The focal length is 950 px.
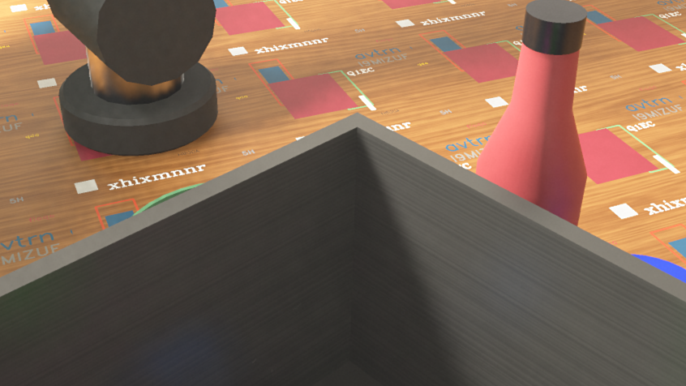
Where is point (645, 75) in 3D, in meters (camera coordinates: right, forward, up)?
(0.294, 0.922, 0.115)

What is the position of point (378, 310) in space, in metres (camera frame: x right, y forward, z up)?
(0.020, 0.541, -0.068)

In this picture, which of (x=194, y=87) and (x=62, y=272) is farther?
(x=194, y=87)

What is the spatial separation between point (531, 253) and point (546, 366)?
0.06m

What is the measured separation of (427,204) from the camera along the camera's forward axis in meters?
0.47

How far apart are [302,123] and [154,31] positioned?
160mm

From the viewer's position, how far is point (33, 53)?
934 millimetres

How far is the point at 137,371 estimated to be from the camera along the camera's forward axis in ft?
1.48

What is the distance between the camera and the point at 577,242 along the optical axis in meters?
0.41

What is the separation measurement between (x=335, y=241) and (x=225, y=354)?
85mm

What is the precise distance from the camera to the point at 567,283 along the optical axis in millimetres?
424

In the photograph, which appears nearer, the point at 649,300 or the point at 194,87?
the point at 649,300

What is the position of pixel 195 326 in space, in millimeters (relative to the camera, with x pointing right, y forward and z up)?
(-73, 467, -66)

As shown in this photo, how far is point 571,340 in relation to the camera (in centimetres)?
43.6

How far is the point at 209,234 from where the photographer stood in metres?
0.45

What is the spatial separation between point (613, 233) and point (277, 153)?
0.34 m

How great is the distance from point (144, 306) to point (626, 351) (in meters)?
0.22

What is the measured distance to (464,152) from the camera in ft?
2.61

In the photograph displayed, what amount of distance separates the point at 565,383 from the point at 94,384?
8.69 inches

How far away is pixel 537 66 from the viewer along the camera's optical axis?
1.547ft
